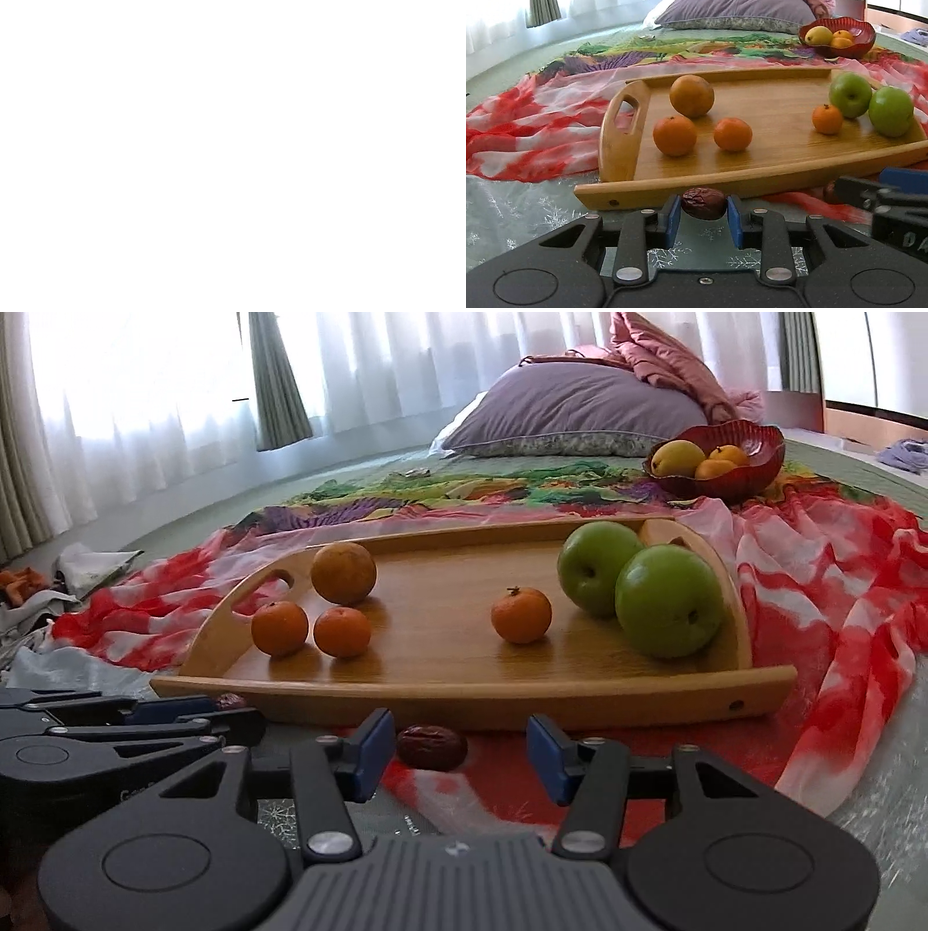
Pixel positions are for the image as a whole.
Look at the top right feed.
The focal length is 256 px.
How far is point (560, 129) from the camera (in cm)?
27.0
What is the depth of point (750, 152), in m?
0.239
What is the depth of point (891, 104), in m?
0.219
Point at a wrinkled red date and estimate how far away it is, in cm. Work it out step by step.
Pixel: (703, 203)
Endpoints: (704, 187), (704, 220)
Apparent size = 220 − 187 = 33 px
Actual size ≈ 1.9 cm
Depth = focal length × actual size ÷ apparent size = 256 × 1.9 ÷ 33 = 14.7 cm
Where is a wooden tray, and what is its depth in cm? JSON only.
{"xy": [672, 187], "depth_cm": 18.0}
